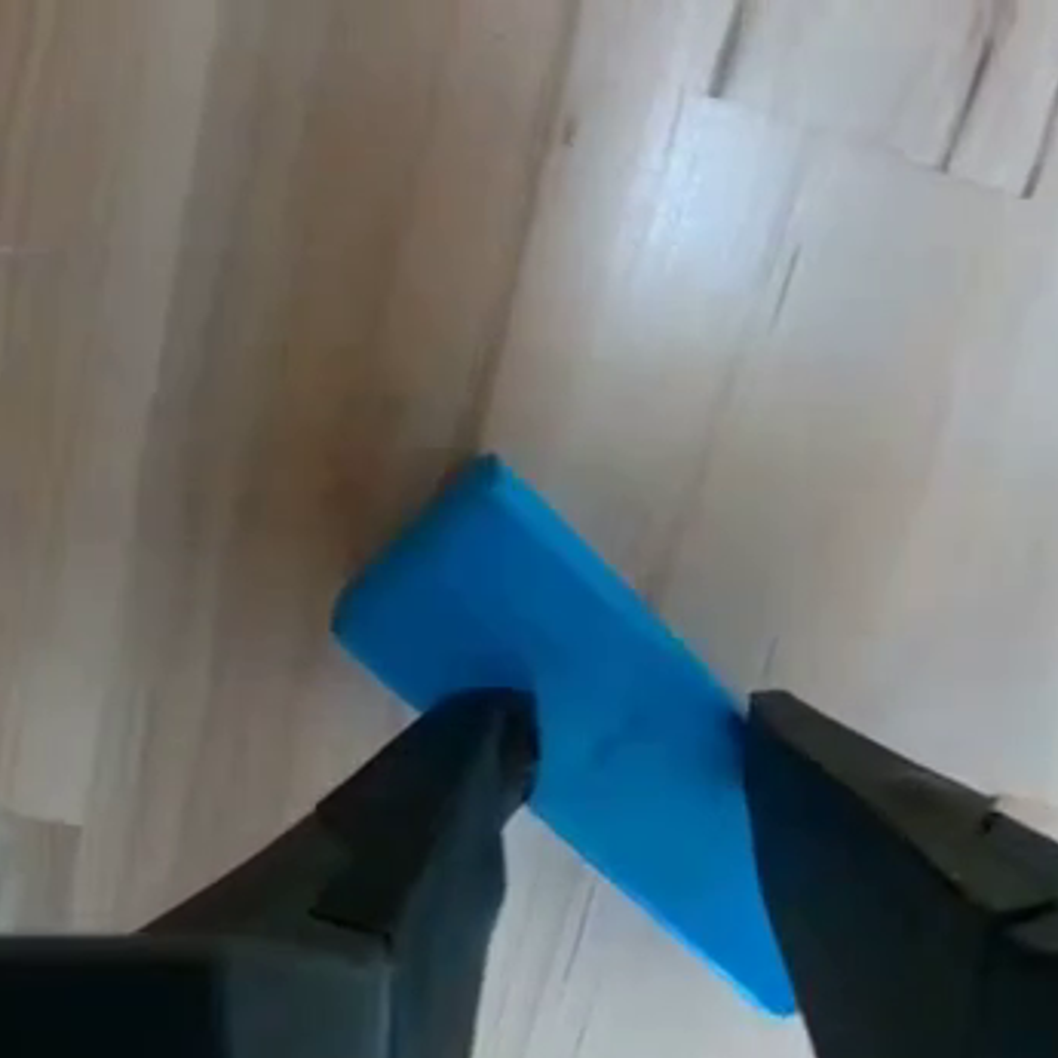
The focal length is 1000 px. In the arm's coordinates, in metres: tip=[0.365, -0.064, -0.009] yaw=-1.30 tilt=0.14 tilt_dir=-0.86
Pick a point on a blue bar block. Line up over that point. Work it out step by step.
Blue bar block: at (489, 602)
Spot straight below the gripper: (621, 726)
Error right in the image ≈ -0.016 m
Error up in the image ≈ 0.019 m
Image right, in the arm's axes = (cos(yaw), sin(yaw)) = (cos(-1.30), sin(-1.30)) = (0.267, -0.964)
Image up, in the arm's axes = (-sin(yaw), cos(yaw)) = (0.964, 0.267)
Move = error right * image right + error up * image up = -0.016 * (0.267, -0.964) + 0.019 * (0.964, 0.267) = (0.014, 0.020) m
Target = tip + move = (0.365, -0.064) + (0.014, 0.020) = (0.379, -0.044) m
Distance to move = sqrt(0.014^2 + 0.020^2) = 0.024 m
Lined up before moving (within 0.02 m)? 0.024 >= 0.02, so no
